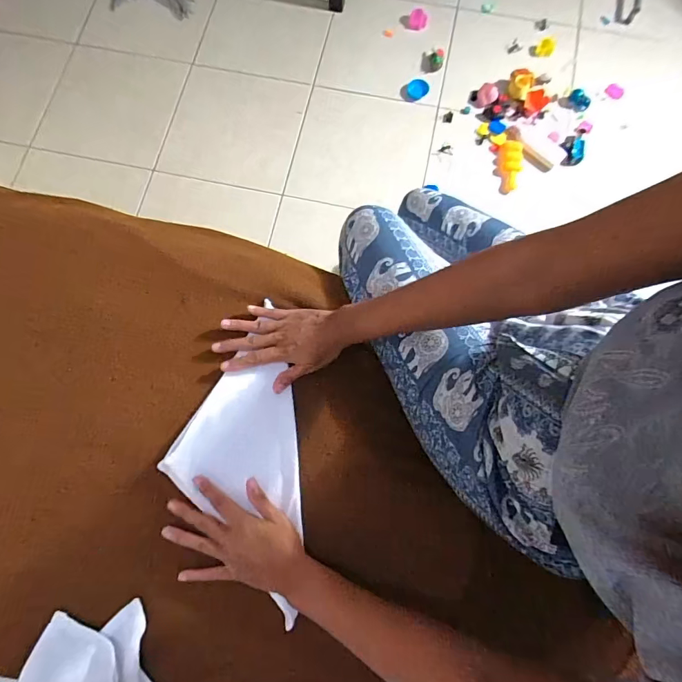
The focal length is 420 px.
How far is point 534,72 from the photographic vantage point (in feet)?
4.53

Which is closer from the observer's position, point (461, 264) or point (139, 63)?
point (461, 264)

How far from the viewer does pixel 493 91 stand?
4.455 feet

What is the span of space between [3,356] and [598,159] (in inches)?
61.56

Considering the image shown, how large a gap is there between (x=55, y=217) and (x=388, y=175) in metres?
0.94

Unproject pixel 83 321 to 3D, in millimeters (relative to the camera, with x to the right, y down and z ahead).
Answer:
(-332, -25, 545)

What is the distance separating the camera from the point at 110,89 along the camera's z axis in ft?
4.85

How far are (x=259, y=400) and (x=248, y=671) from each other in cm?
29.1

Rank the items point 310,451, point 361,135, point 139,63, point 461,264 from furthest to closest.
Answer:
1. point 139,63
2. point 361,135
3. point 310,451
4. point 461,264

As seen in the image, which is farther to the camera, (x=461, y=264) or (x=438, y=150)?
(x=438, y=150)

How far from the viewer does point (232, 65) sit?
1.51 m

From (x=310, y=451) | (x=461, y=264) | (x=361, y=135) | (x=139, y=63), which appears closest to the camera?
(x=461, y=264)

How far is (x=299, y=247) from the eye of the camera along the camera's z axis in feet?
4.01

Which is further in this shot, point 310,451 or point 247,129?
point 247,129

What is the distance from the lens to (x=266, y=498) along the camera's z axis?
485mm

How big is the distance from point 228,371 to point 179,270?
0.507ft

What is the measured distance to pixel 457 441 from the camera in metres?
0.49

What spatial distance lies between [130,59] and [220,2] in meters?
0.36

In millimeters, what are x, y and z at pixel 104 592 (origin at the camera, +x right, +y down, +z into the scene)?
(-264, 281, 472)

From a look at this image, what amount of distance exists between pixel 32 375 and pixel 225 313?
0.822 ft

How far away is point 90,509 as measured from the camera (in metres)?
0.49

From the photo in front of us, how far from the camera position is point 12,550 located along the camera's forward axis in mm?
477

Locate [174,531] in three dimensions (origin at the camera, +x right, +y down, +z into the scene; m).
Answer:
(-0.184, 0.211, 0.467)
